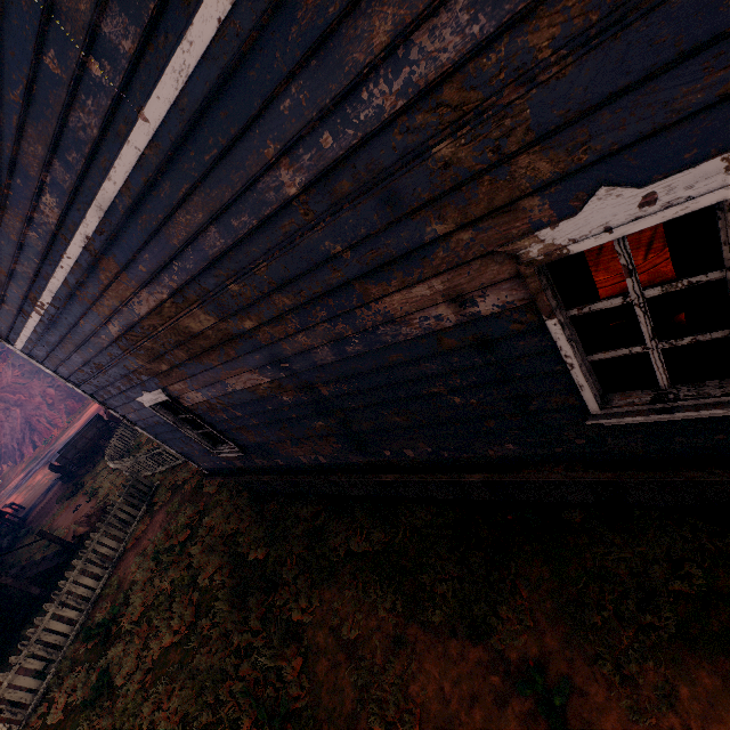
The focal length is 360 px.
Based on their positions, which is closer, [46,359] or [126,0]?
[126,0]

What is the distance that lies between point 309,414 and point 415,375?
1.72 meters

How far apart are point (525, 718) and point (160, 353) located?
5326 millimetres

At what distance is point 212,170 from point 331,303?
3.83ft

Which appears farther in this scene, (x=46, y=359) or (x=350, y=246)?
(x=46, y=359)

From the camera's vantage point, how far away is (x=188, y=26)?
176 cm

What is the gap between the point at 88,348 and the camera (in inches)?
199

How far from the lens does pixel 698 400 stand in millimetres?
2359

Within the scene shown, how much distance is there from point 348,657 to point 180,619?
392 cm

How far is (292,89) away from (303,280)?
1.20 metres

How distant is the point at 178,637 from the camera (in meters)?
6.53

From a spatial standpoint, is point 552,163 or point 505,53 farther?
point 552,163

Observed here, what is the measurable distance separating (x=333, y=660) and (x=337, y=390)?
153 inches

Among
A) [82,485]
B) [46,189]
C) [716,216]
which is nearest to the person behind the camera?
[716,216]

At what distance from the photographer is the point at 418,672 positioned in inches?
164

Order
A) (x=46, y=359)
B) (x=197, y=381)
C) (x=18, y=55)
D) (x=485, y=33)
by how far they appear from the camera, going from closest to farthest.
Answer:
(x=485, y=33) → (x=18, y=55) → (x=197, y=381) → (x=46, y=359)

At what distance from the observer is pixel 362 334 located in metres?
3.02

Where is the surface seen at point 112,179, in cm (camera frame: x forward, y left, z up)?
(262, 182, 133)

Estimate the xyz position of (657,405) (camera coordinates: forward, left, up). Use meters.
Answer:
(2.50, -2.00, -0.28)

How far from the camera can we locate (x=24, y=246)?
3691 millimetres

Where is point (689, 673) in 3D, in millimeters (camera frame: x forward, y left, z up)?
(2867, -2549, -2424)

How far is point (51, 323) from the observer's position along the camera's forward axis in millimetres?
4840

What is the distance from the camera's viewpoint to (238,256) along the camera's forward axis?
2.81m
